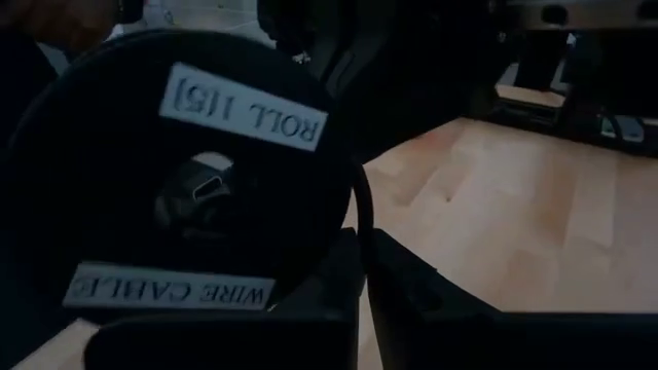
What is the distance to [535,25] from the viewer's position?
92 mm

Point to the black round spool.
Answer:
[176,175]

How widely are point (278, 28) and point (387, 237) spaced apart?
29.04 inches

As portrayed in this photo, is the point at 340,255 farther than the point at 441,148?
No

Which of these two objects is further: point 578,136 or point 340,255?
point 578,136

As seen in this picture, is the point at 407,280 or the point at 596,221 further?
the point at 596,221

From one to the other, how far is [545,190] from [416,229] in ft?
0.63

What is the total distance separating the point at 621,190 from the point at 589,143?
11.5cm

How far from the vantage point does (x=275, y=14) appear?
27.72 inches

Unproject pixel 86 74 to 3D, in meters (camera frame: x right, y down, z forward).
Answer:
(-0.046, -0.021, 0.063)

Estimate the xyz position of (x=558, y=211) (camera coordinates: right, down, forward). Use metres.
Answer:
(0.279, 0.030, 0.408)

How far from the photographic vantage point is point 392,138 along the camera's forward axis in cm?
11.8

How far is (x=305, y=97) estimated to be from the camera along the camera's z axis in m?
0.08

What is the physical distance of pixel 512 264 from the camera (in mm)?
349

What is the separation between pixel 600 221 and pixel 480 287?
0.621 feet

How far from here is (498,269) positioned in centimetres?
34.4

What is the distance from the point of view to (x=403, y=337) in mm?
67

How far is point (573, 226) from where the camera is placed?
387 millimetres
